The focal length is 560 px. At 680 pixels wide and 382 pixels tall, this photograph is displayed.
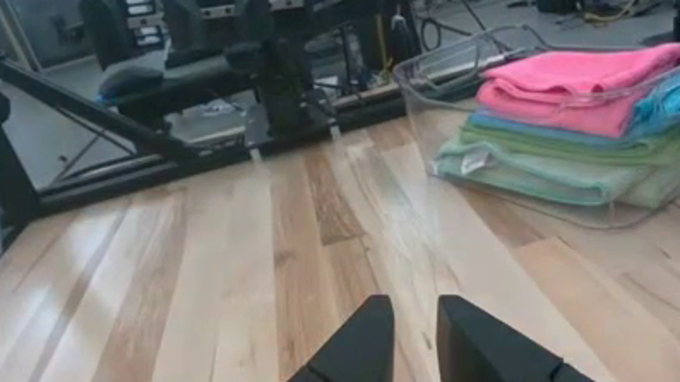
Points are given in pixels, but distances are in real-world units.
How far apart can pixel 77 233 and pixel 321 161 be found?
29.1 centimetres

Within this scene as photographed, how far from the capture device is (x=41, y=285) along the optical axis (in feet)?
1.782

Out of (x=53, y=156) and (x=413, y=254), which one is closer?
(x=413, y=254)

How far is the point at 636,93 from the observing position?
393mm

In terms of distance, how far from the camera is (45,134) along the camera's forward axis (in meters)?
0.802

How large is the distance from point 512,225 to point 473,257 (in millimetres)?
49

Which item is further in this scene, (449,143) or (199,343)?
(449,143)

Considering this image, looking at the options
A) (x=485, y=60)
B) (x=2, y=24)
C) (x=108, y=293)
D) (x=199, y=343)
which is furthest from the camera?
(x=2, y=24)

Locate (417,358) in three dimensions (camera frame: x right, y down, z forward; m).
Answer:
(0.046, 0.099, 0.321)

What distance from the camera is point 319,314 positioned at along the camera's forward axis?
1.260 feet

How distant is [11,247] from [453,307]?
27.36 inches

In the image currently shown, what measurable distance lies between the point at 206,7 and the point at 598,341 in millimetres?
447

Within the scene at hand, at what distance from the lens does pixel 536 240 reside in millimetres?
397

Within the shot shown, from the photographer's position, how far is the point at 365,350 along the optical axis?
0.077 meters

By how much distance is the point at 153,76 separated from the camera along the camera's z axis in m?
1.039

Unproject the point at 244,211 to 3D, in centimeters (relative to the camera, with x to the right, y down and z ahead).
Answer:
(-9.9, 2.2, 57.8)

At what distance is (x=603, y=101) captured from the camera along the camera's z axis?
1.320ft

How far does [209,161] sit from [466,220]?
399 mm

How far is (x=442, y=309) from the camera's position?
3.95 inches

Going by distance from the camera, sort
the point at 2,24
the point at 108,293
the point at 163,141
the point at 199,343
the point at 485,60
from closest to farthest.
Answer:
the point at 199,343, the point at 108,293, the point at 163,141, the point at 485,60, the point at 2,24

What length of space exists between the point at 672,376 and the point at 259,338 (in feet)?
0.811

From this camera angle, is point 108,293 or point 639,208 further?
point 108,293

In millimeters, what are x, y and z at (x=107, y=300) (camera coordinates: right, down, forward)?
(-200, 95, 480)
